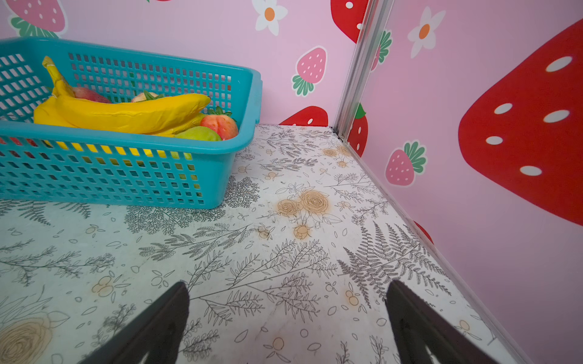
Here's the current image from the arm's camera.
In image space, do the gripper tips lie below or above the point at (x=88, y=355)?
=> Above
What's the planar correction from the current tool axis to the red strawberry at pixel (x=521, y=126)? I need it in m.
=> Right: 0.247 m and up: 0.036 m
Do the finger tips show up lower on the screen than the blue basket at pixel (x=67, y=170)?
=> Yes
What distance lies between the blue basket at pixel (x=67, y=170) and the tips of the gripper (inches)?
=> 9.2 in
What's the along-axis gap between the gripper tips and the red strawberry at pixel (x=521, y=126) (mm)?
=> 149 mm
